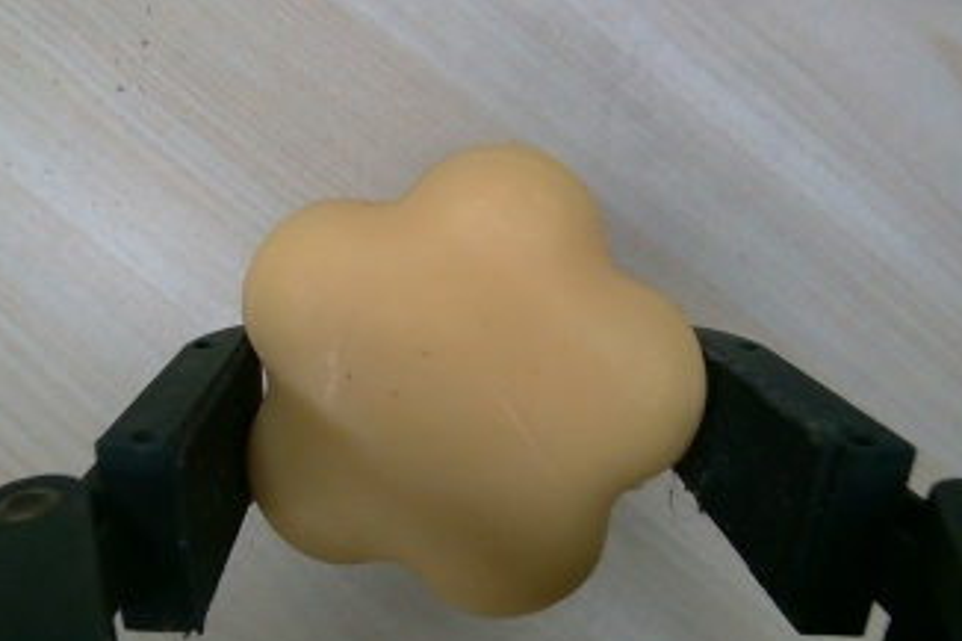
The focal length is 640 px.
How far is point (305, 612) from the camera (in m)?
0.161
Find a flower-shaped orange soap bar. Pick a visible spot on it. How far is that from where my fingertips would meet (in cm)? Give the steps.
Where the fingertips would meet: pixel (459, 376), depth ≈ 11.2 cm
Flower-shaped orange soap bar: pixel (485, 370), depth ≈ 7.1 cm
Ahead = object depth - fingertip depth = 7.1 - 11.2 = -4.1 cm
Right of the fingertips ≈ 0.0 cm
Down from the fingertips ≈ -0.4 cm
Distance = sqrt(ahead^2 + right^2 + down^2) = sqrt((-4.1)^2 + 0.0^2 + (-0.4)^2) = 4.1 cm
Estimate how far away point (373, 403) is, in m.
0.072
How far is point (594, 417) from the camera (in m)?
0.071
